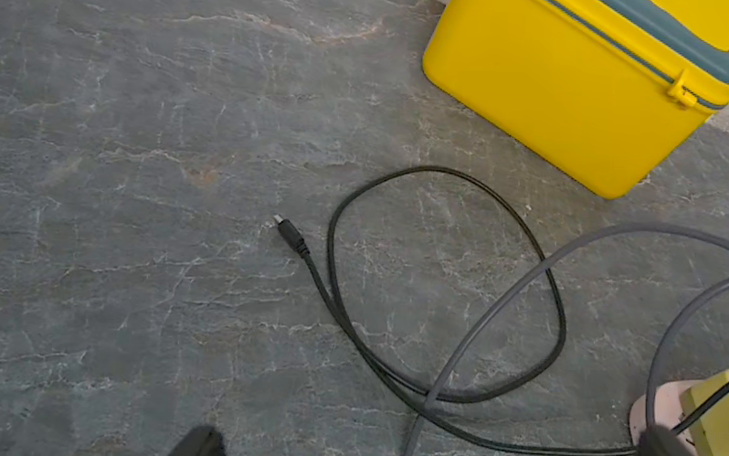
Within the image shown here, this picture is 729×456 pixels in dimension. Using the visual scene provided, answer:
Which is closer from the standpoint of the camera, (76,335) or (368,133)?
(76,335)

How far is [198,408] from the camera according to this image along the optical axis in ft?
1.100

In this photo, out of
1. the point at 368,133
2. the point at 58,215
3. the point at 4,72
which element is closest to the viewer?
the point at 58,215

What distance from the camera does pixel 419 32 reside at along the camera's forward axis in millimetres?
529

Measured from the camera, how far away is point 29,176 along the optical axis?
359 mm

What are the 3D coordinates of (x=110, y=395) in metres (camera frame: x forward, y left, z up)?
(0.325, 0.119, -0.071)

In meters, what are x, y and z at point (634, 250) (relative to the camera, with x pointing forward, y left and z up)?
(0.489, -0.220, -0.015)

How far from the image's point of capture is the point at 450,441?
1.208 ft

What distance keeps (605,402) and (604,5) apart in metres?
0.247

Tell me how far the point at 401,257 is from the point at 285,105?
13.2 centimetres

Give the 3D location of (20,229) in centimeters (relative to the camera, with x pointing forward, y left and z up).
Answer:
(34.5, 17.8, 0.3)

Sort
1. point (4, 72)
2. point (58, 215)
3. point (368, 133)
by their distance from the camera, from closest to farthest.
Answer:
point (58, 215) → point (4, 72) → point (368, 133)

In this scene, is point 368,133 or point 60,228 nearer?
point 60,228

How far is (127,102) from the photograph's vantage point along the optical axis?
15.75 inches

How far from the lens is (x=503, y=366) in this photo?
1.317ft

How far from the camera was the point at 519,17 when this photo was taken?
419mm

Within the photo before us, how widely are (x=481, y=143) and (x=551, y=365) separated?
0.545ft

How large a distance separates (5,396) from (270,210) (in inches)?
6.19

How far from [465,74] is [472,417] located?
0.239m

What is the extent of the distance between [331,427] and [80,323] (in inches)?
5.39

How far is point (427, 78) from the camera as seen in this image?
501 millimetres

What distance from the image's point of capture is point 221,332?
1.163 ft
